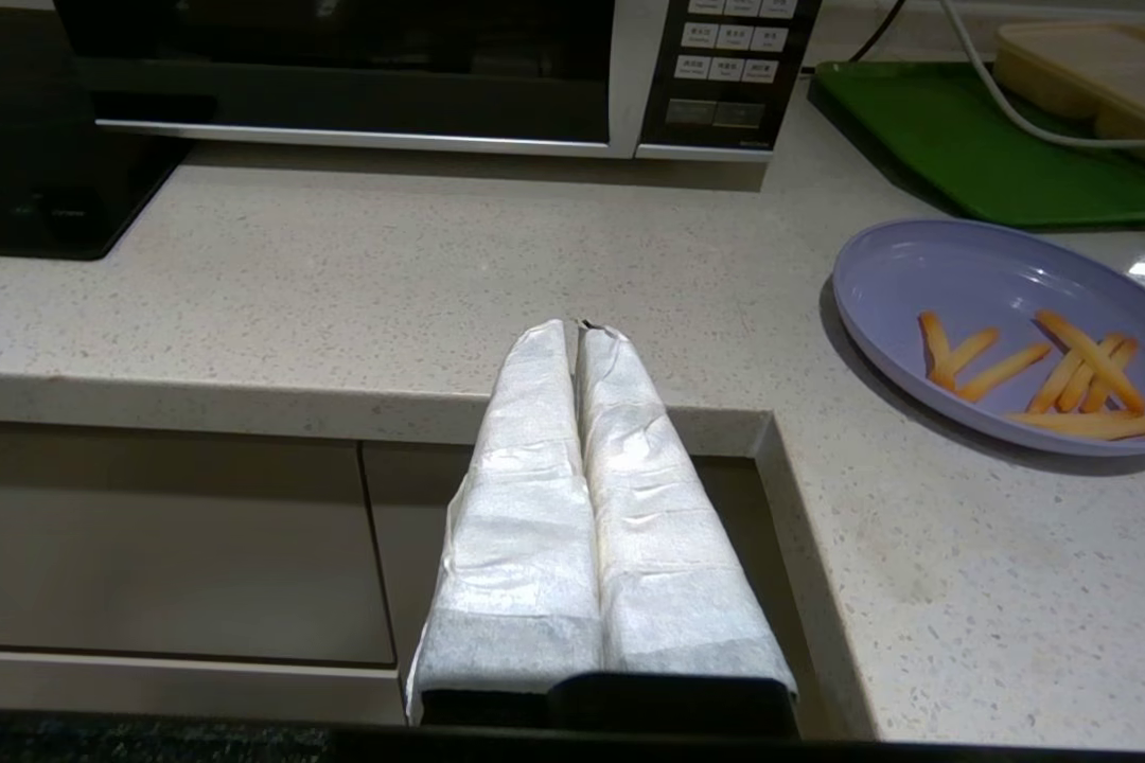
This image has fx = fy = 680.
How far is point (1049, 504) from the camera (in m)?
0.311
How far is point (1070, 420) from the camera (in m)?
0.338
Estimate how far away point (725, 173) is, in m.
0.518
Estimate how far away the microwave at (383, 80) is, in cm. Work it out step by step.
True span ≈ 46.9 cm
Endpoints: (83, 80), (794, 80)
Span in the image = 794 - 83 = 711 px
Depth = focal length · true span / span in the image = 680 · 46.9 / 711 = 44.9 cm
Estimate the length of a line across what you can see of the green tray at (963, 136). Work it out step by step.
True span ≈ 29.4 cm
Endpoints: (823, 64), (1133, 225)
Span in the image = √((1133 - 823)² + (225 - 64)²) = 349 px
